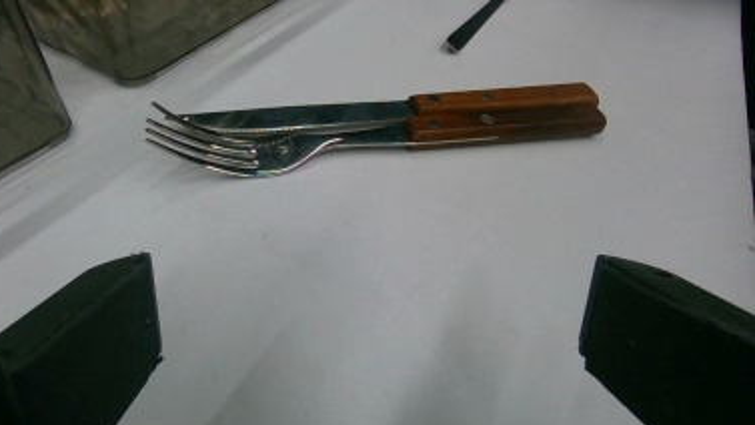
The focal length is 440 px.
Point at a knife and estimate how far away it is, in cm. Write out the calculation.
Position in the image: (329, 117)
Endpoints: (202, 128), (595, 95)
Size in pixels = √((595 − 202)² + (128 − 95)²) = 394 px
Actual size ≈ 18.3 cm
Distance = focal length × actual size / size in pixels = 440 × 18.3 / 394 = 20.4 cm
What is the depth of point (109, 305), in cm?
7.0
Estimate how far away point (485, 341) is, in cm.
14.0
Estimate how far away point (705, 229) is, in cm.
18.0
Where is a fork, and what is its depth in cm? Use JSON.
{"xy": [269, 155], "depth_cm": 17.7}
